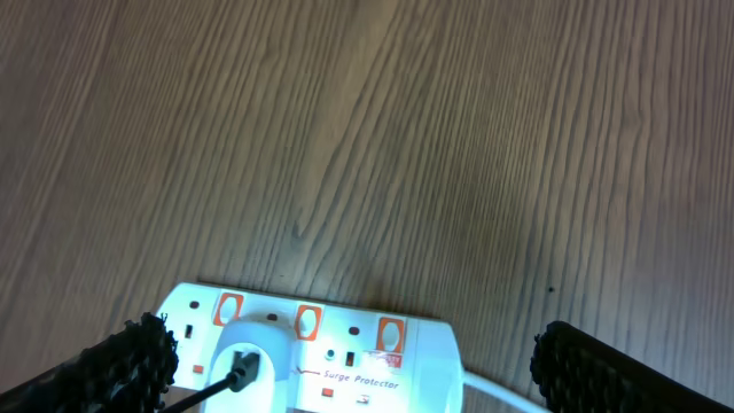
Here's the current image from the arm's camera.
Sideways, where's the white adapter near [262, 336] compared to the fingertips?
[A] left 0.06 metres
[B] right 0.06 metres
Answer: A
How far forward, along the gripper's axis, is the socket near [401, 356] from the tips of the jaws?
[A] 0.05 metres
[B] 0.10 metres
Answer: B
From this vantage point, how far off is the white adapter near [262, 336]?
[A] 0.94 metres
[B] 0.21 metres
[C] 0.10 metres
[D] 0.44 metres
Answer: B
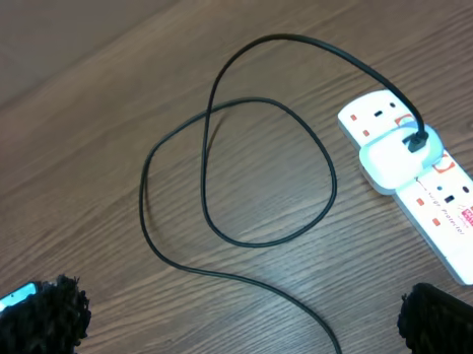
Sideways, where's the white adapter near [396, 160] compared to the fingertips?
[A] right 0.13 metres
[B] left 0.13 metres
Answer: A
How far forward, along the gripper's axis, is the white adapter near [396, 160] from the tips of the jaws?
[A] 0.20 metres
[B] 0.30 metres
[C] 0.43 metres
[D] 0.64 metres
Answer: A
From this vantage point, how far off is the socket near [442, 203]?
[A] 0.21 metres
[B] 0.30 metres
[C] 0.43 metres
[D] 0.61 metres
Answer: B
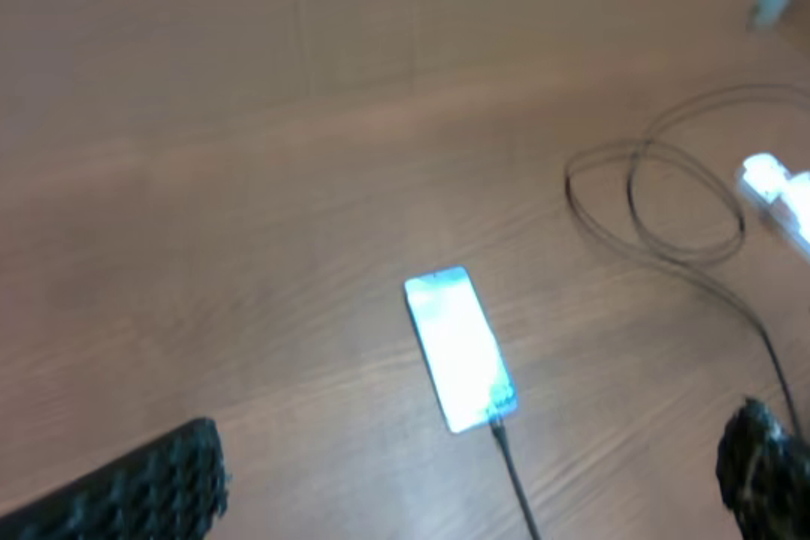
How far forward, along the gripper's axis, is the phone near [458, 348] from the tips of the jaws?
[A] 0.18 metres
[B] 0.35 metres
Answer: B
